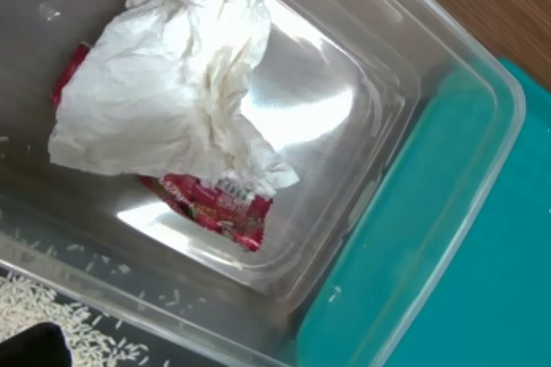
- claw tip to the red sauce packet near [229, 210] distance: 188 millimetres.
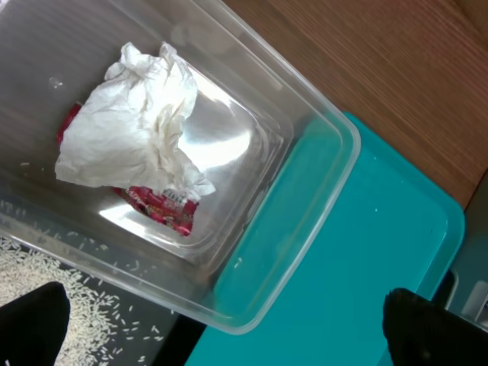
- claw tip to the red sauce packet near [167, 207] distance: 187 millimetres.
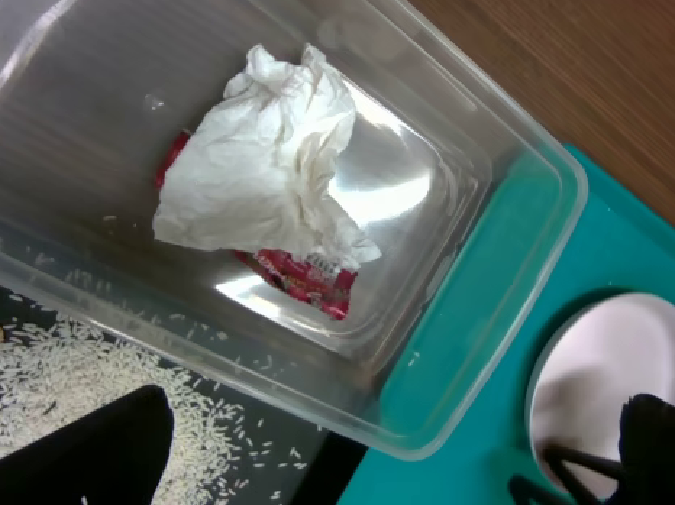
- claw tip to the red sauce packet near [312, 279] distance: 187 millimetres.
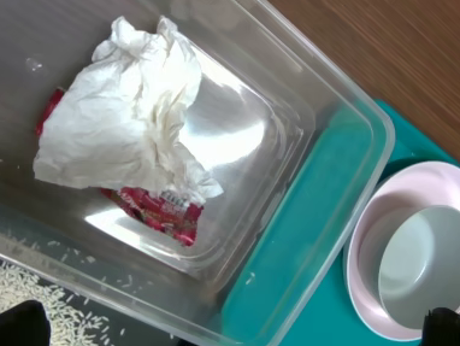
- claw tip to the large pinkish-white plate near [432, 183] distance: 364 millimetres.
